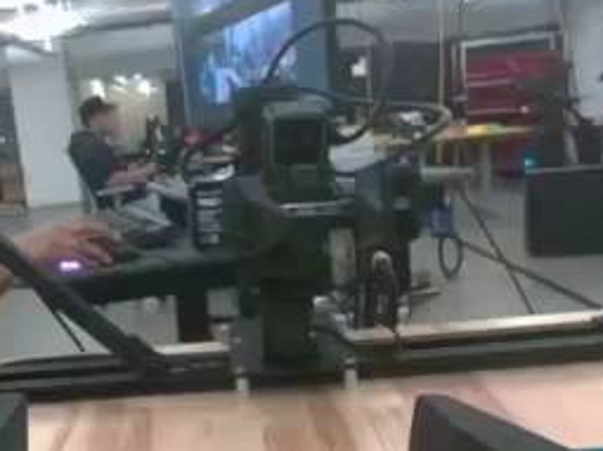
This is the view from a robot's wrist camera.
Estimate how far from the lens point (594,223) is. (in metres) Roughly 4.85 m
How much distance separates the camera from point (410,360) in metres? Roughly 0.80 m
What distance is point (573,60) from the camera at in metres? Roughly 5.03 m
Please report the distance between the lens and point (554,86). (in metres) Roughly 5.02 m
is point (474,435) more distant from the lens than point (493,15)
(Y/N) N
From point (474,435), how far is point (594,223) in metres? Roughly 5.03 m
